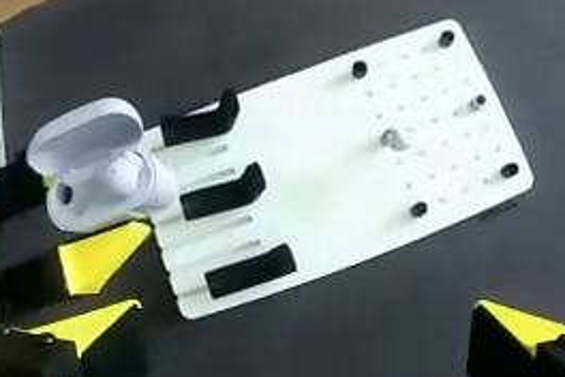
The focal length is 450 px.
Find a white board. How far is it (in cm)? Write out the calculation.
Position in the image: (341, 193)
Opposite edges: (293, 76), (363, 260)
Size in pixels = sqrt((363 - 293)^2 + (260 - 76)^2) = 197 px
True size: about 15.6 cm
Depth = focal length * true size / size in pixels = 450 * 15.6 / 197 = 35.6 cm
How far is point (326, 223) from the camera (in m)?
0.338
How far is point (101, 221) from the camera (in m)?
0.155
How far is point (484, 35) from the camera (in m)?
0.373
